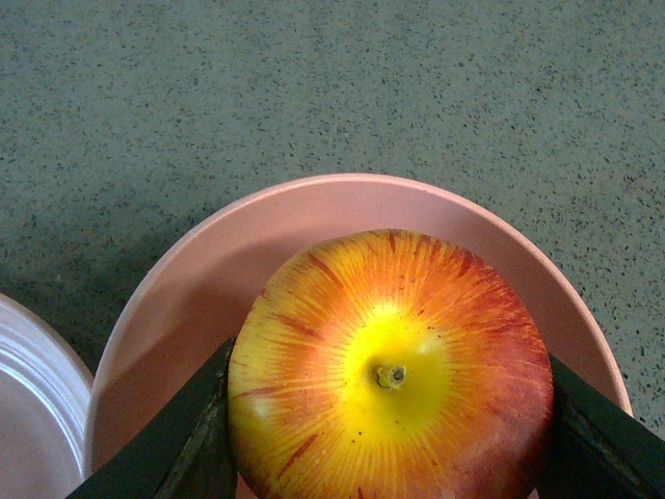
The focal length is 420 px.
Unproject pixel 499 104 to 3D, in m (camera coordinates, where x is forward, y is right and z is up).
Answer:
(0.231, 0.094, 0.084)

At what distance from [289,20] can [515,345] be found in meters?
0.239

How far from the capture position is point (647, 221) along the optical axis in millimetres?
205

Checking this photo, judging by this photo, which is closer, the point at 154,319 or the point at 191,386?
the point at 191,386

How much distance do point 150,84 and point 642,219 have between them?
26.0 cm

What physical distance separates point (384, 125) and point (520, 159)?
72mm

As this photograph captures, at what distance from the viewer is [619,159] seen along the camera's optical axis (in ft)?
0.726

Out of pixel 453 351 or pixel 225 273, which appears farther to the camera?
pixel 225 273

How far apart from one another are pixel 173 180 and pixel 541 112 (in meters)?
0.200

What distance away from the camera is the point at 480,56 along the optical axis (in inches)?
9.75

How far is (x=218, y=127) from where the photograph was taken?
0.206 meters

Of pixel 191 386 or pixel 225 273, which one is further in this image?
pixel 225 273

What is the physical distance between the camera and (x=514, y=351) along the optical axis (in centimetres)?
7.6

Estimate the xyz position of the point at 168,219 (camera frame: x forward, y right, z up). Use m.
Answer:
(0.180, -0.071, 0.015)

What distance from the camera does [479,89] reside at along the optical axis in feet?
0.771

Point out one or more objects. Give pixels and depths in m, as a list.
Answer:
- apple (391, 369): 0.075 m
- bowl (176, 303): 0.111 m

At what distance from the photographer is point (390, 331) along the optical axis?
0.256ft

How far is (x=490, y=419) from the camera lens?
7.1 centimetres
